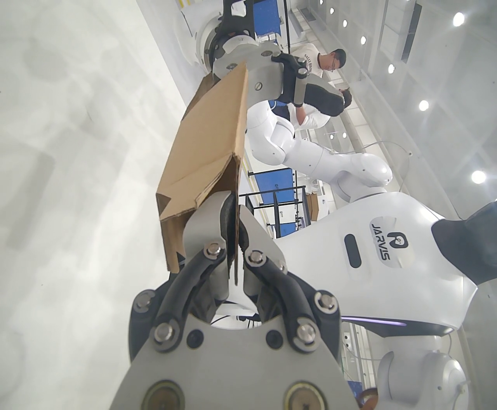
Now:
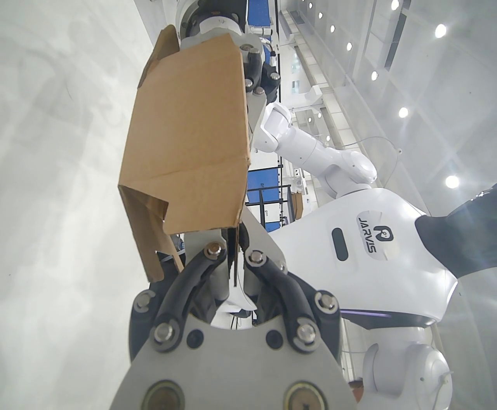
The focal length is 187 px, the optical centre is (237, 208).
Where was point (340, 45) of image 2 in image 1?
[354, 39]
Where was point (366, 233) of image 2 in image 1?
[380, 240]
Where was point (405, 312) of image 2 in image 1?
[421, 321]
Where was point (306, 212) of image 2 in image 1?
[321, 216]
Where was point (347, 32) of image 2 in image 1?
[360, 25]
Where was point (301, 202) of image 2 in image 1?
[317, 203]
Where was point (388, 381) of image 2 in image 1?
[402, 389]
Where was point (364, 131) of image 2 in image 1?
[382, 126]
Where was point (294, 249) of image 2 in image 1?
[307, 255]
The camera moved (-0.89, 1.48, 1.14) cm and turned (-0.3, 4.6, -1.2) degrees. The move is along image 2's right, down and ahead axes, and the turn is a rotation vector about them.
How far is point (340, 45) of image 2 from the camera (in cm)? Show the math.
In image 1: (354, 39)
Lens distortion: too large to triangulate
Depth: about 454.8 cm
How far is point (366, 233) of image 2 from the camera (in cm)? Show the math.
In image 1: (380, 240)
Lens distortion: too large to triangulate
Depth: about 34.5 cm
